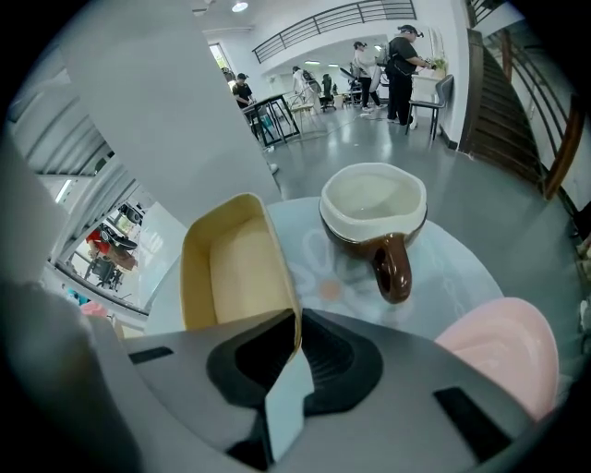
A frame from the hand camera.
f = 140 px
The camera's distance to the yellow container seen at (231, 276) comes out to 15 centimeters.
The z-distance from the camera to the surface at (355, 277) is 14 centimeters.
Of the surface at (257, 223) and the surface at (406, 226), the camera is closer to the surface at (406, 226).
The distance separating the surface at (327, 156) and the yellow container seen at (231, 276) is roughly 166 centimeters.
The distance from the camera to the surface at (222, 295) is 15 centimeters.
